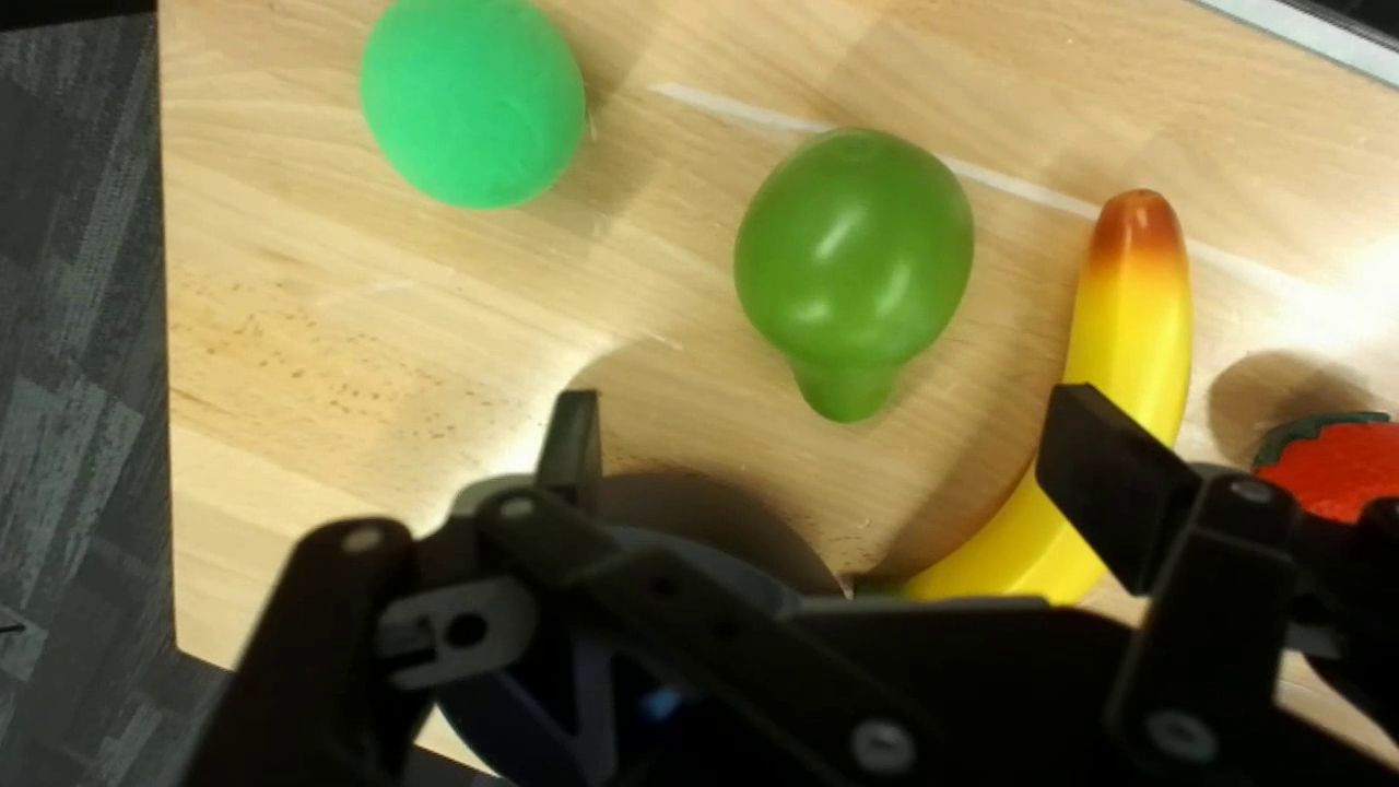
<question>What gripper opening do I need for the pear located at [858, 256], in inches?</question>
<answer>Looks like 2.4 inches.</answer>
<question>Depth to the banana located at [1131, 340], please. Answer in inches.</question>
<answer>Around 8.8 inches.</answer>
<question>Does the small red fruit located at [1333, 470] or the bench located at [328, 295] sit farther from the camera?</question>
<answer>I'd go with the bench.</answer>
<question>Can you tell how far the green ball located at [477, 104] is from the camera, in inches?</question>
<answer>Roughly 7.9 inches from the viewpoint.</answer>
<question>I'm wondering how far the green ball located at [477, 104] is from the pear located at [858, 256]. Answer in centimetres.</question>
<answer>It comes to 10.2 centimetres.</answer>
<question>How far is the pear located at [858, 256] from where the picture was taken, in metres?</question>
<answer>0.196 metres from the camera.</answer>
